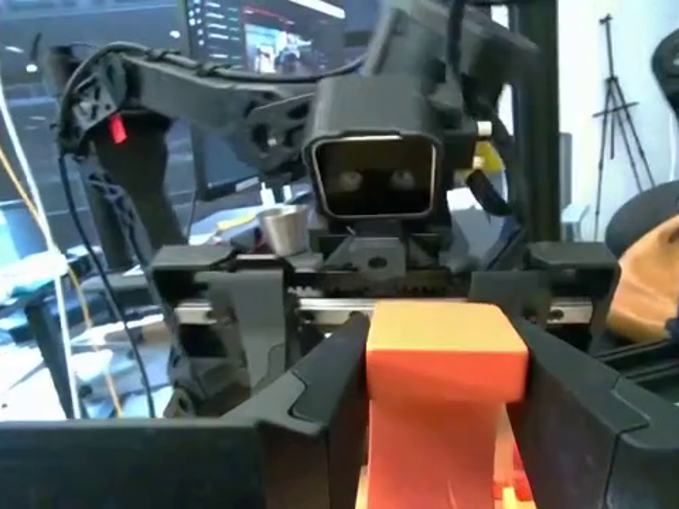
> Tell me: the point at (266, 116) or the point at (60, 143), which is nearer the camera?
the point at (266, 116)
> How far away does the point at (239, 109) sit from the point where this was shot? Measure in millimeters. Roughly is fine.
about 304 mm
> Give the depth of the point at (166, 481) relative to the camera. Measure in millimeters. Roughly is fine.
about 37 mm
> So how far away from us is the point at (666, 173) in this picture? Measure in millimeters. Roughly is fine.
about 2698 mm
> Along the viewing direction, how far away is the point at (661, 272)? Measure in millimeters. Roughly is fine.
about 1037 mm
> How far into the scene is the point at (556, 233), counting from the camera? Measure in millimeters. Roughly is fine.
about 442 mm
